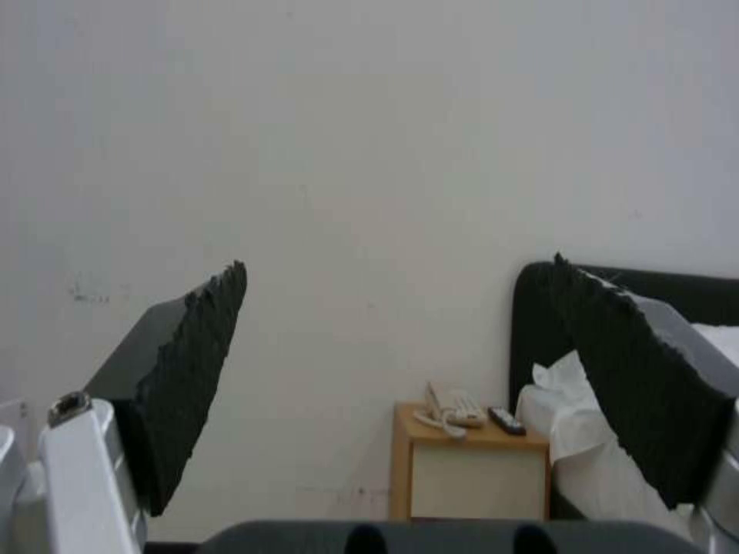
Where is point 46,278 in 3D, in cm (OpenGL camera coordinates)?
(-109.7, -1.3, -128.2)

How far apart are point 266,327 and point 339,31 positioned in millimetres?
827

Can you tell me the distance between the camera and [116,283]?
129.7cm

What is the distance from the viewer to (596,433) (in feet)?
2.860

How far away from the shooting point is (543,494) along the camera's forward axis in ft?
3.347

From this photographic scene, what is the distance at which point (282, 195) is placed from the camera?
133.6cm

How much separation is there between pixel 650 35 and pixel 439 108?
2.797 ft

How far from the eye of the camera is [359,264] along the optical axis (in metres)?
1.352

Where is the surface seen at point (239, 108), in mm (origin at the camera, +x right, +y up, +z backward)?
(-452, 437, -1321)

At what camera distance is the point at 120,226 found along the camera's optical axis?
51.13 inches

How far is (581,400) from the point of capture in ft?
3.281

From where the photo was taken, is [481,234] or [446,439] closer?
[446,439]

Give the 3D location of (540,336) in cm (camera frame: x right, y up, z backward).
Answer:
(61.3, -16.8, -134.8)

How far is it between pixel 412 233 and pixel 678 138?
107.5cm

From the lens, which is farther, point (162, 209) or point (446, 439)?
point (162, 209)

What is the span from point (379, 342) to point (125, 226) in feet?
3.055

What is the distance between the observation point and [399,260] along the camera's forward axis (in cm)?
136.0

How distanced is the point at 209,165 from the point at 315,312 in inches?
21.00

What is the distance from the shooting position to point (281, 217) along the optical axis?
133.6 cm

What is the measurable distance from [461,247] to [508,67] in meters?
0.530
